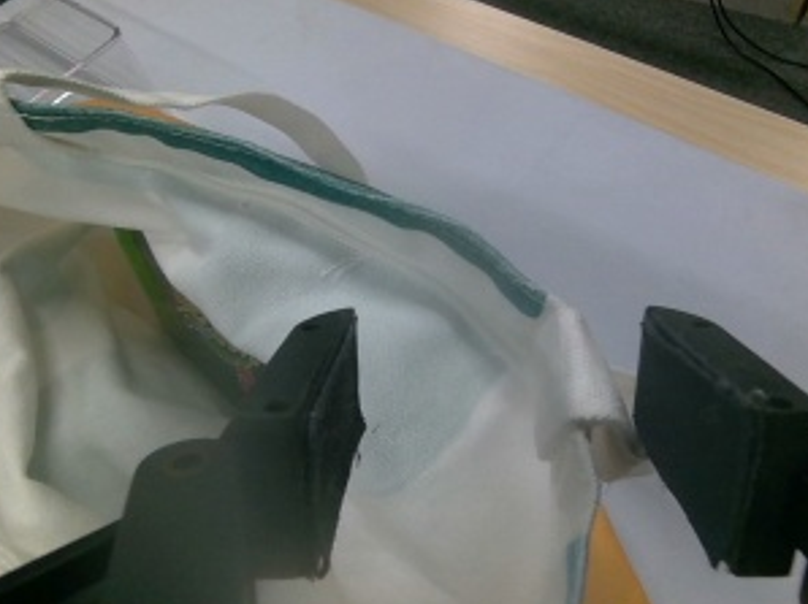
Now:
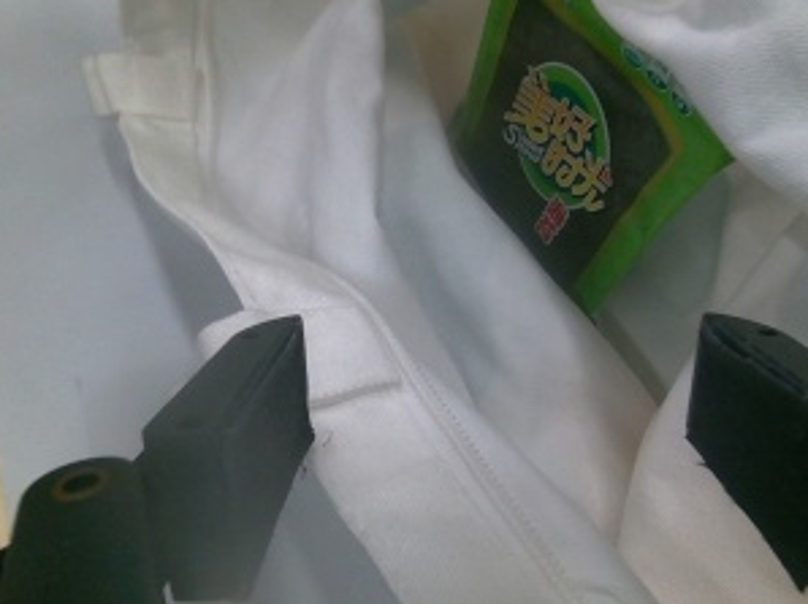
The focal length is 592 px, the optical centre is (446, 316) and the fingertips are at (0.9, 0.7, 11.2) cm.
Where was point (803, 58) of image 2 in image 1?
[245, 268]
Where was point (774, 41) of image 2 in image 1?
[220, 266]
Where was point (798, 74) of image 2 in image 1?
[250, 279]
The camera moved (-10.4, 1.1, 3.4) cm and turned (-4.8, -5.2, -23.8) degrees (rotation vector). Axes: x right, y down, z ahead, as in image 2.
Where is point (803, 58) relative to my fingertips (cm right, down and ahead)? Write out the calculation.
In image 1: (245, 268)
Lens distortion: small
With the camera's turn undone = (245, 268) rotated by (4.8, 5.2, 23.8) degrees = (345, 155)
Shift in x = 345 - 803 = -458 px
Pixels from centre = 345 - 446 = -101 px
Depth = (focal length × move right - pixels from centre × move ahead) / shift = (592 × (-10.4) - (-101) × 3.4) / (-458) = (-6156.8 - (-343.4)) / (-458) = -5813.4 / (-458) = 12.7 cm
Right of the camera ≈ 7.8 cm
Down from the camera ≈ -5.6 cm
From the fingertips = (right, down, depth) - fingertips = (7.8, -5.6, 12.7) - (0.9, 0.7, 11.2) = (6.9, -6.3, 1.5) cm
Would closing now pinch that exact spot? no
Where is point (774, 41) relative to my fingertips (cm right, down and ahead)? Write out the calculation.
In image 1: (220, 266)
Lens distortion: small
With the camera's turn undone = (220, 266) rotated by (4.8, 5.2, 23.8) degrees = (324, 143)
Shift in x = 324 - 774 = -450 px
Pixels from centre = 324 - 446 = -122 px
Depth = (focal length × move right - pixels from centre × move ahead) / shift = (592 × (-10.4) - (-122) × 3.4) / (-450) = (-6156.8 - (-414.8)) / (-450) = -5742 / (-450) = 12.8 cm
Right of the camera = (x - centre x) × depth / focal length = (774 - 446) × 12.8 / 592 = 7.1 cm
Down from the camera = (y - centre y) × depth / focal length = (41 - 316) × 12.8 / 592 = -5.9 cm
From the fingertips = (right, down, depth) - fingertips = (7.1, -5.9, 12.8) - (0.9, 0.7, 11.2) = (6.2, -6.6, 1.6) cm
Would closing now pinch that exact spot? no
